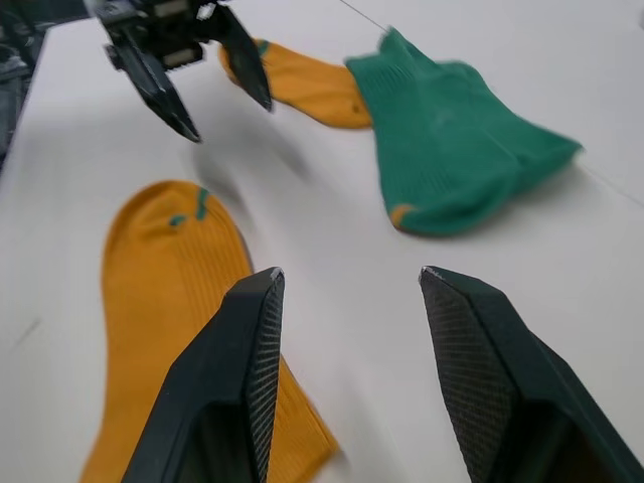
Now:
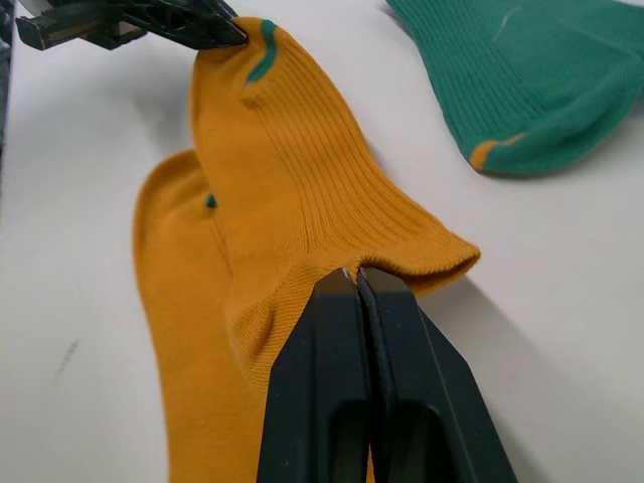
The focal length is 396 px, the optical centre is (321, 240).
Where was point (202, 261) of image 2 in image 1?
[162, 268]
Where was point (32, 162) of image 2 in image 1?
[32, 169]
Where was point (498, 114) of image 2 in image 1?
[418, 186]
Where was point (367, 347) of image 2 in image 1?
on the gripper
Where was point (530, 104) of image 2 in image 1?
[443, 182]
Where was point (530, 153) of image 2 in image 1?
[434, 219]
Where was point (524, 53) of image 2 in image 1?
[446, 145]
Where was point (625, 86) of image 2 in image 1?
[505, 179]
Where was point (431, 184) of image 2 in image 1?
[357, 233]
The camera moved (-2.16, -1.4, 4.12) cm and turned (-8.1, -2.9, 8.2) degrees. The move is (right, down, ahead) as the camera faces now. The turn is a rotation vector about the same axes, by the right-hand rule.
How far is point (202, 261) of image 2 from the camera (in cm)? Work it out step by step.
In image 1: (162, 268)
Lens distortion: small
With the camera's turn undone = (162, 268) rotated by (8.1, 2.9, -8.2) degrees = (187, 233)
Disparity in y = 233 - 261 = -28 px
Pixels from centre = 233 - 240 = -7 px
Depth = (focal length * move down - pixels from centre * move ahead) / disparity = (396 * (-1.4) - (-7) * 4.12) / (-28) = (-554.4 - (-28.84)) / (-28) = -525.56 / (-28) = 18.8 cm
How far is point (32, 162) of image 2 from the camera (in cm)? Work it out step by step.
In image 1: (32, 169)
Lens distortion: small
With the camera's turn undone = (32, 169) rotated by (8.1, 2.9, -8.2) degrees = (43, 154)
Disparity in x = 43 - 32 = 11 px
Pixels from centre = 43 - 321 = -278 px
Depth = (focal length * move right - pixels from centre * move ahead) / disparity = (396 * (-2.16) - (-278) * 4.12) / 11 = (-855.36 - (-1145.36)) / 11 = 290 / 11 = 26.4 cm
